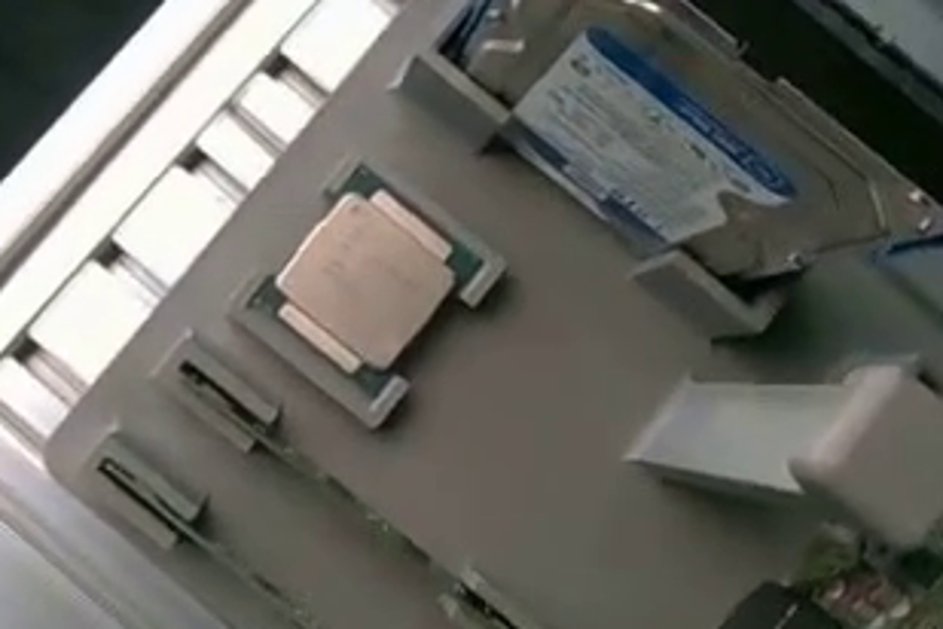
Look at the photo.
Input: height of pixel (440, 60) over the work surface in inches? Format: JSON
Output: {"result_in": 2}
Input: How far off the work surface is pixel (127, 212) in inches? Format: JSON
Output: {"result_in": 0}
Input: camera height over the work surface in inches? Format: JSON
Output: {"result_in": 15}
